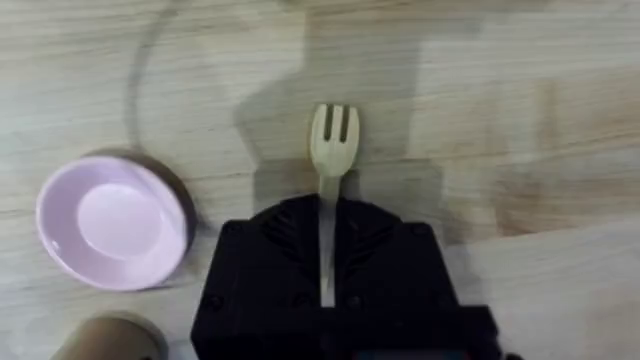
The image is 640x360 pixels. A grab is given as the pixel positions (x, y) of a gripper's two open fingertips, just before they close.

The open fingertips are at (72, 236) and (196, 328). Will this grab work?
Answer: No

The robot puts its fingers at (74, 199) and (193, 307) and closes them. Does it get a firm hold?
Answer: No

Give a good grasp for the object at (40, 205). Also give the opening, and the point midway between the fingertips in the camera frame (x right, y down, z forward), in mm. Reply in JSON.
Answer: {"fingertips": [[56, 161], [182, 274]], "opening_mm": 90, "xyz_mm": [-112, 26, 203]}

